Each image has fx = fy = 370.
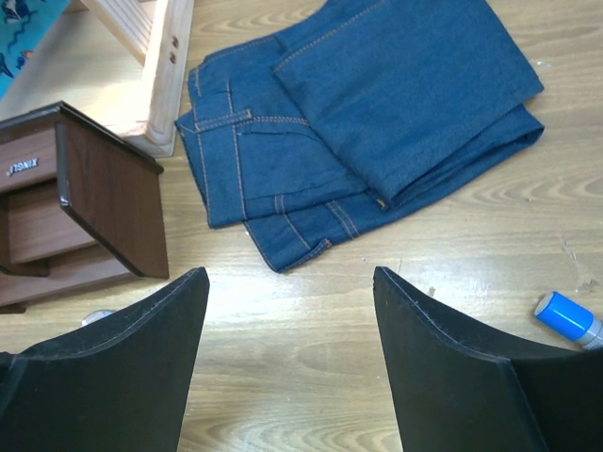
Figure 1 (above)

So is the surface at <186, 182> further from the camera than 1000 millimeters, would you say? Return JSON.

{"estimate": false}

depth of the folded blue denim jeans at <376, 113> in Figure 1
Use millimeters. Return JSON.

{"estimate_mm": 352}

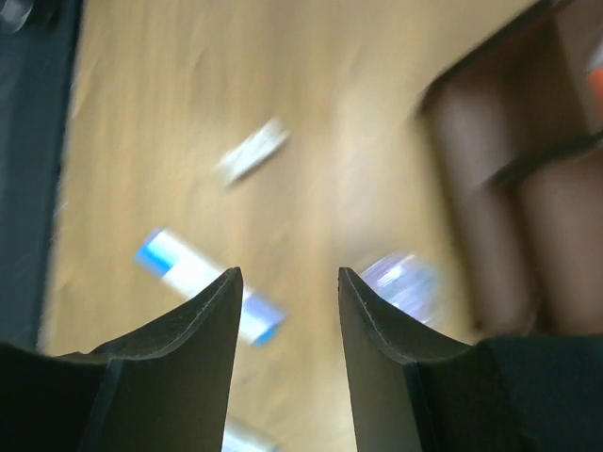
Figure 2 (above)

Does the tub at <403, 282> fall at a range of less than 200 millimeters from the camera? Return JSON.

{"estimate": false}

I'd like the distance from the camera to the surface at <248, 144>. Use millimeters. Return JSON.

{"estimate_mm": 295}

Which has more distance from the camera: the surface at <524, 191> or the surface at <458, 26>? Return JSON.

{"estimate": "surface at <458, 26>"}

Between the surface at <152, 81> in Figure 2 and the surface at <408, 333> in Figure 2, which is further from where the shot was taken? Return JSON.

{"estimate": "surface at <152, 81> in Figure 2"}

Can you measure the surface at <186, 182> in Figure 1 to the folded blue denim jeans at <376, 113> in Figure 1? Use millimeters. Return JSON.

{"estimate_mm": 216}

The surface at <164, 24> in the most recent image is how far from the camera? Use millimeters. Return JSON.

{"estimate_mm": 325}

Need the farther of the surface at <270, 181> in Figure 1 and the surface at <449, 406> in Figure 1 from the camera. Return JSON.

{"estimate": "surface at <270, 181> in Figure 1"}

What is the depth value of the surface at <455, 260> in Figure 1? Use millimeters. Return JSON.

{"estimate_mm": 334}

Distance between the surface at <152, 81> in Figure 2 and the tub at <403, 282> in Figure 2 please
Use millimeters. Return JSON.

{"estimate_mm": 267}

